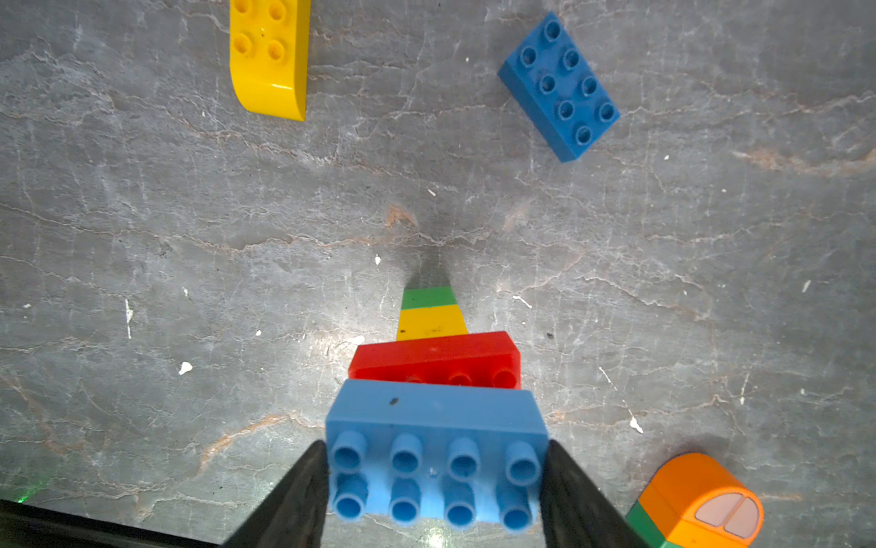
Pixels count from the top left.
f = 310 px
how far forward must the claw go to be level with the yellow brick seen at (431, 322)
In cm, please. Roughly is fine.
6 centimetres

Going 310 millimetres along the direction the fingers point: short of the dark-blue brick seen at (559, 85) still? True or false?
false

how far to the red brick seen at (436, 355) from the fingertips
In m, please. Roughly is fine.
0.03 metres

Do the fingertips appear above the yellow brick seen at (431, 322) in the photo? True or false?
false

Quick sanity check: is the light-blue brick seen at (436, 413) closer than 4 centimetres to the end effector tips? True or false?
true

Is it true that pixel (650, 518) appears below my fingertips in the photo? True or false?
true

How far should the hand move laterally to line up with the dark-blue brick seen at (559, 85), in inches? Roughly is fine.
right by 3 inches

